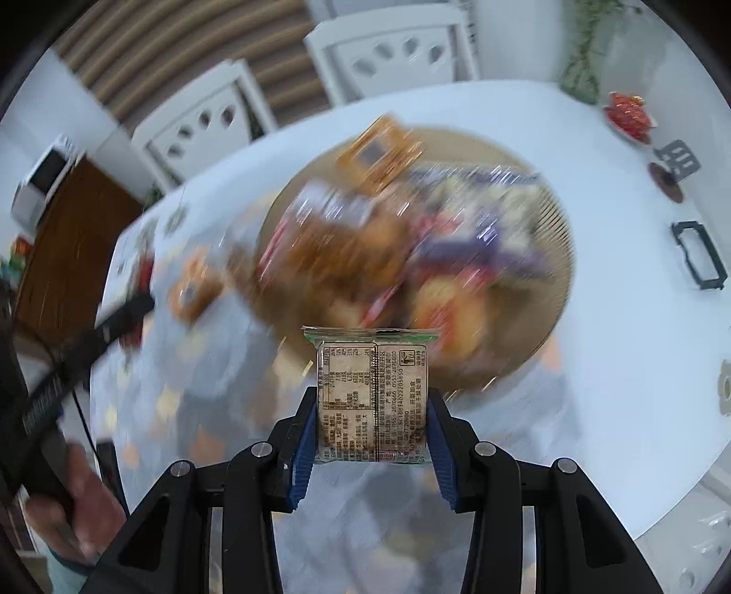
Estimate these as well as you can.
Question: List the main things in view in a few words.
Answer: Gripper, printed packet, round tray, packaged items, table, white chairs, brown cabinet, hand

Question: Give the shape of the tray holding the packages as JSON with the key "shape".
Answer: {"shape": "round"}

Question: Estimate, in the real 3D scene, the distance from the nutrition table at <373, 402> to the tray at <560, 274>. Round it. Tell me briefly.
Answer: Just about 0.17 m.

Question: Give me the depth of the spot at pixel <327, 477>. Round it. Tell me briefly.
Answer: Estimated at 0.23 m.

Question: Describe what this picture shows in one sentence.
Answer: A black gripper holds a small packet covered in printed text above a white table, where a round tray holds several packaged items.

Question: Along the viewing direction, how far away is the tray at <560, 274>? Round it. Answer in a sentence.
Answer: The depth is 0.18 m.

